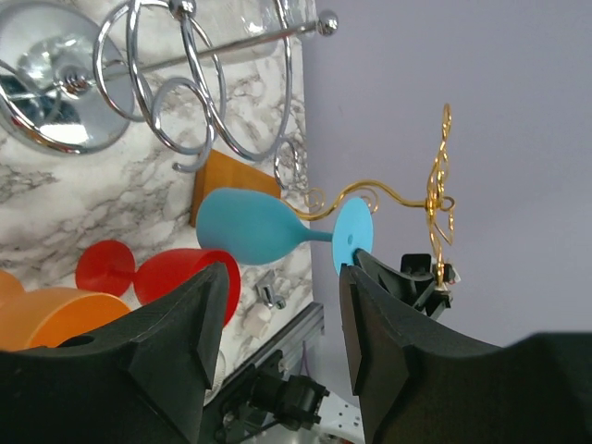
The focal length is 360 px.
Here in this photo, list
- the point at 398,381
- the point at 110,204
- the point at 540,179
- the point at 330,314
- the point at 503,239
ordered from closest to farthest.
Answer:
1. the point at 398,381
2. the point at 110,204
3. the point at 540,179
4. the point at 503,239
5. the point at 330,314

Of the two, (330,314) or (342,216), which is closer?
(342,216)

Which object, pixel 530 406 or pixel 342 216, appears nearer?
pixel 530 406

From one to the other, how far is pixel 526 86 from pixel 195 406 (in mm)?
754

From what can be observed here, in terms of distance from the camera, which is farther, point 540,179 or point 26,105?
point 540,179

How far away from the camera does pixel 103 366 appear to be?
5.5 centimetres

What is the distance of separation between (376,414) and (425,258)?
37.8 centimetres

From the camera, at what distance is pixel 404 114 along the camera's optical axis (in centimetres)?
75.2

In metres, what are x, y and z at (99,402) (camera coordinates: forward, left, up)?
(0.056, 0.031, -0.028)

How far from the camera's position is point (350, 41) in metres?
0.78

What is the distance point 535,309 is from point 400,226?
1.006 feet

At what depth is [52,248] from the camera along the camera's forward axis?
37.2 cm

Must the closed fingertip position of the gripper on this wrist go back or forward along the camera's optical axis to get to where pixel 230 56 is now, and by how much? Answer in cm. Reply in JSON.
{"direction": "forward", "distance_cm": 19.0}

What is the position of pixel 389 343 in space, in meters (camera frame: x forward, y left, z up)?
(0.073, -0.018, -0.024)

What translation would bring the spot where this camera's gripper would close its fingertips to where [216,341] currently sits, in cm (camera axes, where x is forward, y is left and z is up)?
(-1.9, 2.3, -2.3)

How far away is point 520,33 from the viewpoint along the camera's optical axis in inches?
24.77

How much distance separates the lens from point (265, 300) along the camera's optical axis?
710mm

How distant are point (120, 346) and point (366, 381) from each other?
64mm

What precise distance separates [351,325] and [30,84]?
1.224ft

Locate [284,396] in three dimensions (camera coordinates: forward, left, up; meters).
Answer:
(0.644, 0.026, -0.303)

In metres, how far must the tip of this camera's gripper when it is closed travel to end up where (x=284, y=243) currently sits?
0.21

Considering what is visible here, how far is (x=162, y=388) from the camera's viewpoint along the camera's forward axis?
3.10 inches

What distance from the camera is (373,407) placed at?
0.290 feet

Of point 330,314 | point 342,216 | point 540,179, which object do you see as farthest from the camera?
point 330,314

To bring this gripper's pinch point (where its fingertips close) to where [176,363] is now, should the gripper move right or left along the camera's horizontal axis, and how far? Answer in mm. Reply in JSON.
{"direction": "left", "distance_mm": 23}

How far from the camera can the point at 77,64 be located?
362 mm

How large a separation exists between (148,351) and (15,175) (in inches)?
14.42
